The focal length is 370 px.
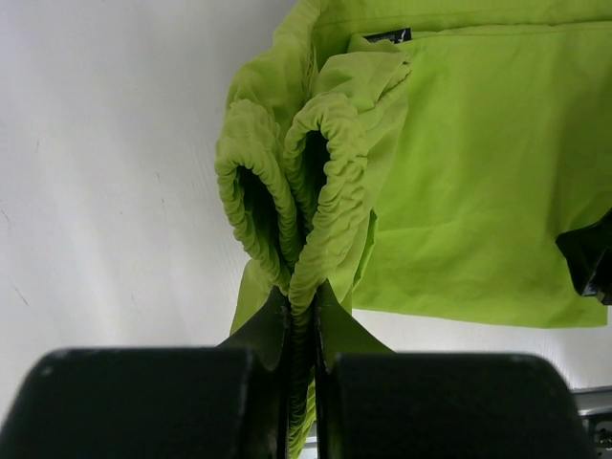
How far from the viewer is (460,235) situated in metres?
0.355

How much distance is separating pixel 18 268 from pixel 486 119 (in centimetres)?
49.7

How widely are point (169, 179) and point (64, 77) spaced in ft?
0.411

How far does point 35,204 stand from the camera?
36.8 centimetres

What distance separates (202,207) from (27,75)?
0.631ft

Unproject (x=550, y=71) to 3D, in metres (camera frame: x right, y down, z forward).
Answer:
(0.203, -0.134, 0.306)

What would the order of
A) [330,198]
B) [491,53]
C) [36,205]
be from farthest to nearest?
[36,205], [491,53], [330,198]

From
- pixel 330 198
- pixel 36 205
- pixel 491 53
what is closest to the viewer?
pixel 330 198

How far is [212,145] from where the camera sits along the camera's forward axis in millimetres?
349

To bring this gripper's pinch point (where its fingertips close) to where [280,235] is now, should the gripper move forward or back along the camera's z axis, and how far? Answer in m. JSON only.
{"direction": "back", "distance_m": 0.025}

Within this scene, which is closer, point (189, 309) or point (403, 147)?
point (403, 147)

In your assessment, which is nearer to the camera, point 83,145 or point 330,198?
point 330,198

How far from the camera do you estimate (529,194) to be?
34.6 centimetres

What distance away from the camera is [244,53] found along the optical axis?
323mm

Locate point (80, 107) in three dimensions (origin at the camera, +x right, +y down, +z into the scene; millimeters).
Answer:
(-212, -114, 337)

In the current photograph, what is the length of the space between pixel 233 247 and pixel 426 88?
0.778 feet

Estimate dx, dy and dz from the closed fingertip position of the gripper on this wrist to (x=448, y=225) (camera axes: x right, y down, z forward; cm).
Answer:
(13.5, -2.2, 20.0)

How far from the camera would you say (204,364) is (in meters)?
0.032

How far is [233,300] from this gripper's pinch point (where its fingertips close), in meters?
0.278

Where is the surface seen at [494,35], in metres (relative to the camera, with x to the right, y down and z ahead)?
(0.150, -0.157, 0.294)

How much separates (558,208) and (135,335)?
1.551ft

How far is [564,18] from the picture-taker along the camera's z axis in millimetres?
289

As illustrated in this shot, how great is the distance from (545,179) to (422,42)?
17.4 cm

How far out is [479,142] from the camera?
326mm

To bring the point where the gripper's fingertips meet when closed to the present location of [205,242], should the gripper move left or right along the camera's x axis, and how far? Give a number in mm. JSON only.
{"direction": "left", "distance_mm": 108}

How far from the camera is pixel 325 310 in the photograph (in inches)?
3.86
